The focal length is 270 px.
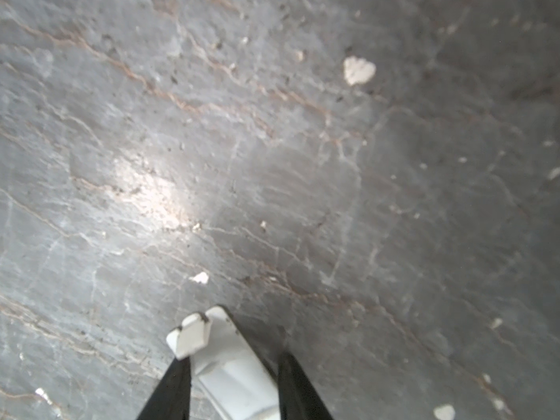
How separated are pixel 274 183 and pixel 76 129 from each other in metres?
0.061

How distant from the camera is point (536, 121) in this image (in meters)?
0.080

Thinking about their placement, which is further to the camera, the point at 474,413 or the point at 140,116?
the point at 474,413

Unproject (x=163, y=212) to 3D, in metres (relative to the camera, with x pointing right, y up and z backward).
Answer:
(-0.037, -0.001, -0.079)

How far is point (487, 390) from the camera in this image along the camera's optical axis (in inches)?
4.06

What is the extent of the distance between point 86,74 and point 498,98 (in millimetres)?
108

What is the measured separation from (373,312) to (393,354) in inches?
0.69

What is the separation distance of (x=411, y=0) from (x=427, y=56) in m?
0.013

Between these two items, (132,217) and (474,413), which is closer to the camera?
(132,217)

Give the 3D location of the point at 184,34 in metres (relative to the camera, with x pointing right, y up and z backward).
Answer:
(-0.025, 0.043, -0.067)

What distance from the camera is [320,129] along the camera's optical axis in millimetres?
76

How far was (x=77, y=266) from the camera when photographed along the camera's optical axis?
8.2 cm

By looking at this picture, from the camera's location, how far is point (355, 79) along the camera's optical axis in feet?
0.241

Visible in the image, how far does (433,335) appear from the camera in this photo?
0.315 feet

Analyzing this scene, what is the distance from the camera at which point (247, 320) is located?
0.091 metres

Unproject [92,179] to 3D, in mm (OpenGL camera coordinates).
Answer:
(-59, 9, -75)

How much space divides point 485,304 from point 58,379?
0.158 m

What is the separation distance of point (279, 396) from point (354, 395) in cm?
2.9

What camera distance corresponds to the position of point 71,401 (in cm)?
9.7

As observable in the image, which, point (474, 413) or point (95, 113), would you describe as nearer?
point (95, 113)

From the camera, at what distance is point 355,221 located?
0.084 metres
